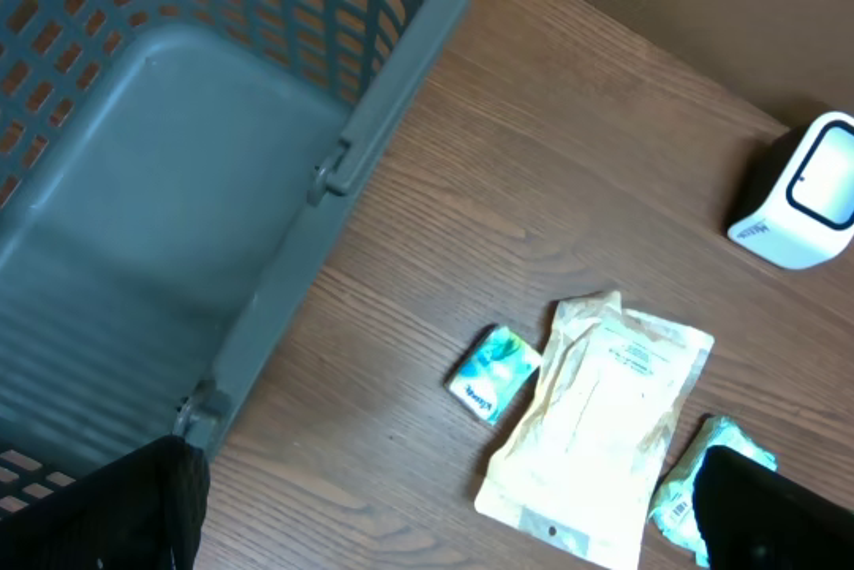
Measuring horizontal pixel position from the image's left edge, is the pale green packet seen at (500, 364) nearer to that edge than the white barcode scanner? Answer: yes
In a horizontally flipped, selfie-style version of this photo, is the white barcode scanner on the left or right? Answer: left
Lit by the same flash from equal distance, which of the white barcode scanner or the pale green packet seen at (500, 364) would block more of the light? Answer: the white barcode scanner
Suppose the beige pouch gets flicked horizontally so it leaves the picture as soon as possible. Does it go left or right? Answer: right
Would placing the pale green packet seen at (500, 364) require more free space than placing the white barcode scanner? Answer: no
